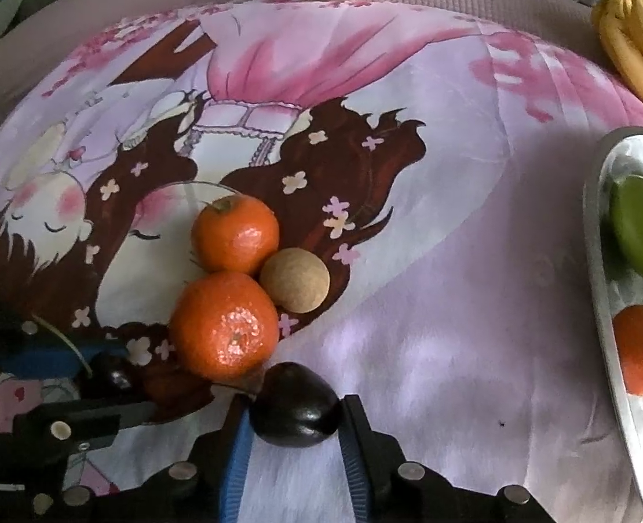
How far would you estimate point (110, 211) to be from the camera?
7.09 inches

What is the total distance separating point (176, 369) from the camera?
0.14 meters

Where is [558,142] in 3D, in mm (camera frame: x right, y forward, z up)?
(138, 167, 74)

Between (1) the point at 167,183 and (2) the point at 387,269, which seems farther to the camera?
(1) the point at 167,183

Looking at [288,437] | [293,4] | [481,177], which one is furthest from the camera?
[293,4]

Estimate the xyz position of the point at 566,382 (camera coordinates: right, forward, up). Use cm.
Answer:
(10.2, 11.5, -4.5)

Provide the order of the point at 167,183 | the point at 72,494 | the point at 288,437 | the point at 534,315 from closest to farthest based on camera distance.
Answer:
the point at 72,494
the point at 288,437
the point at 534,315
the point at 167,183

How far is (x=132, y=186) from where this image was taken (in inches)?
7.27

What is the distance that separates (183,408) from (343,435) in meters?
0.07

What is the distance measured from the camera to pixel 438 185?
0.16 metres

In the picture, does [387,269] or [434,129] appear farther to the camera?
[434,129]

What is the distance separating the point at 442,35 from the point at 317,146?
154 mm

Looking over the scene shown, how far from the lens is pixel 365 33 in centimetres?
22.9

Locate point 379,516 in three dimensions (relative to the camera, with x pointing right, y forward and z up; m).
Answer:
(0.014, 0.064, -0.056)

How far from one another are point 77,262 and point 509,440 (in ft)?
0.76

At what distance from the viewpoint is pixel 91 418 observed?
9.8 centimetres

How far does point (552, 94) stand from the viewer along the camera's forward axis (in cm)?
18.5

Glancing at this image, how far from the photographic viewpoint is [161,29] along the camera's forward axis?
0.29m

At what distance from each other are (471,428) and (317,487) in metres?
0.06

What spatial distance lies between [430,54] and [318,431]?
0.779ft

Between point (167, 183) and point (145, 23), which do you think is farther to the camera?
point (145, 23)

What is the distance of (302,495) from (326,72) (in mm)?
234

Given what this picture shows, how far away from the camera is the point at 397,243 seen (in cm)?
15.2
